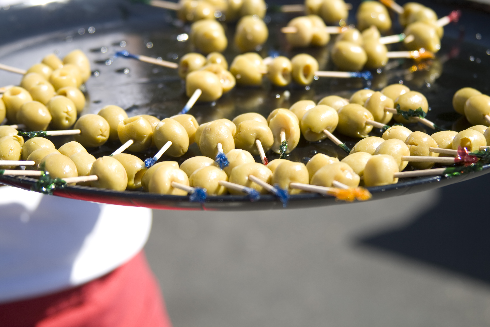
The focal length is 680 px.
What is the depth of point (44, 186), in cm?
34.8
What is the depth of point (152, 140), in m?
0.433
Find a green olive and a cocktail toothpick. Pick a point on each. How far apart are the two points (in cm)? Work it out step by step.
Green olive: pixel (335, 175), depth ≈ 36.0 cm
Cocktail toothpick: pixel (336, 191), depth ≈ 33.1 cm
Difference across the image ≈ 0.8 cm
Depth difference = 36.0 - 33.1 = 2.9 cm
Total distance = √(difference across the image² + depth difference²) = √(0.8² + 2.9²) = 3.0 cm
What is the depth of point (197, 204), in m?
0.336
